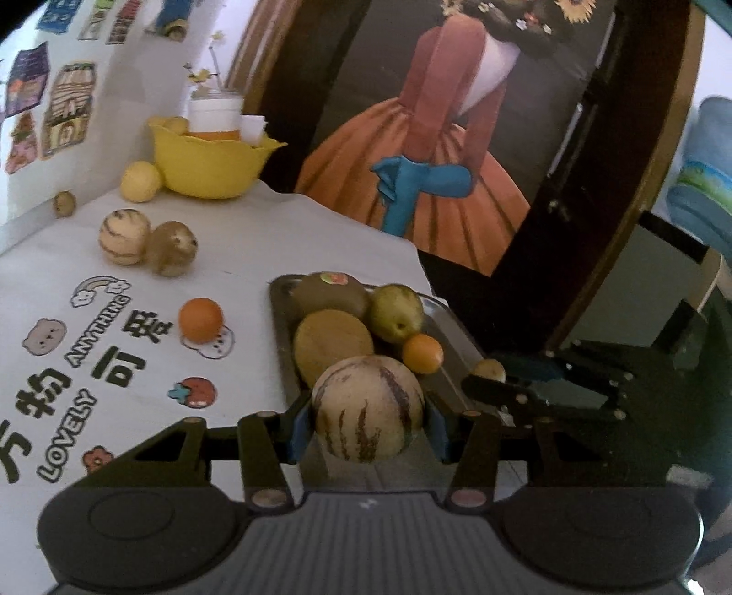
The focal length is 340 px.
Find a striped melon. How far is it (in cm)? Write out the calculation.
Pixel: (367, 399)
Edges: (314, 415), (424, 401)
Apparent size = sqrt((424 - 314)^2 + (415 - 401)^2) = 111 px
True size: about 4.5 cm
Depth = focal length * true size / apparent size = 340 * 4.5 / 111 = 13.8 cm
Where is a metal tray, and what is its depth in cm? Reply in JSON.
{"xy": [463, 354], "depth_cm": 33.7}
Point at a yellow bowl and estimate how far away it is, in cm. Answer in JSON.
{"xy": [199, 168], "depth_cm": 37.6}
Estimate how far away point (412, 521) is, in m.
0.051
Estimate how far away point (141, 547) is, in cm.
3.6
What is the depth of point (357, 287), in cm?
28.5
